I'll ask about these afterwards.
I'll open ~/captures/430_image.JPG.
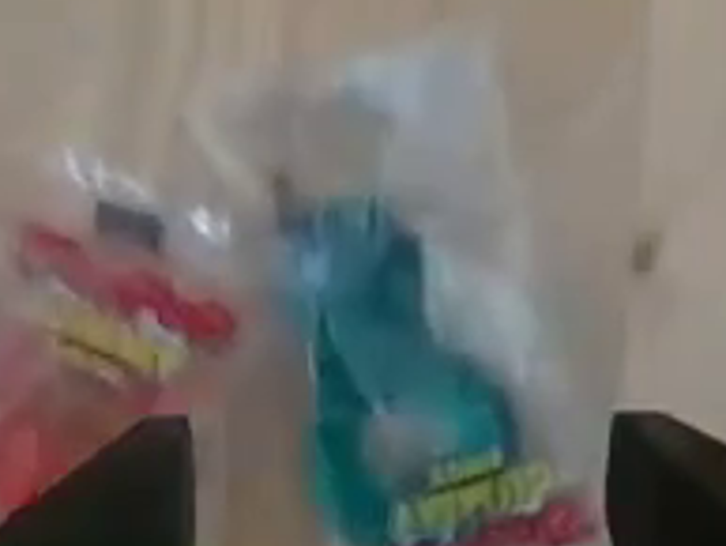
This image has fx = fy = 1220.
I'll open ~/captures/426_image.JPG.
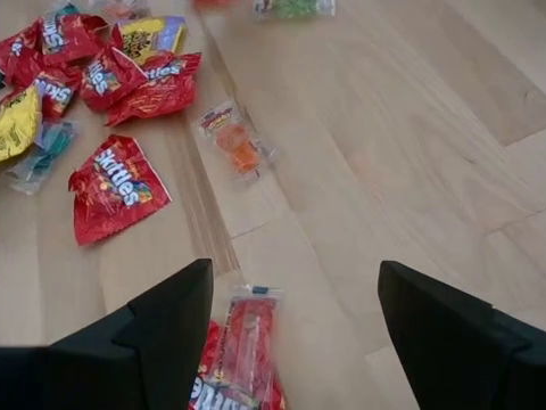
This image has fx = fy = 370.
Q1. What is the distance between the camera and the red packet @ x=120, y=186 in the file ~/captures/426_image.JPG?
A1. 26.9 cm, roughly.

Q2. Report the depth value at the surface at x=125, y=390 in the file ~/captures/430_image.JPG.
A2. About 14.0 cm from the camera.

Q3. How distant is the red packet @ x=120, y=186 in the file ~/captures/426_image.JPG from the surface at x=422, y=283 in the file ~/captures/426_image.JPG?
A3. Just about 23.6 cm.

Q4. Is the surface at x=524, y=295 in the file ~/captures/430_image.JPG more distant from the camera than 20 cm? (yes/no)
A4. No.

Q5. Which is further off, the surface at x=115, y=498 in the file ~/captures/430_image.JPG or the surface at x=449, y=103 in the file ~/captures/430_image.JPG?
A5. It would be the surface at x=449, y=103 in the file ~/captures/430_image.JPG.

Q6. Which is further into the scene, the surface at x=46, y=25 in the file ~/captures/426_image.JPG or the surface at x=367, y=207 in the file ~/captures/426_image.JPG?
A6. The surface at x=46, y=25 in the file ~/captures/426_image.JPG is the more distant one.

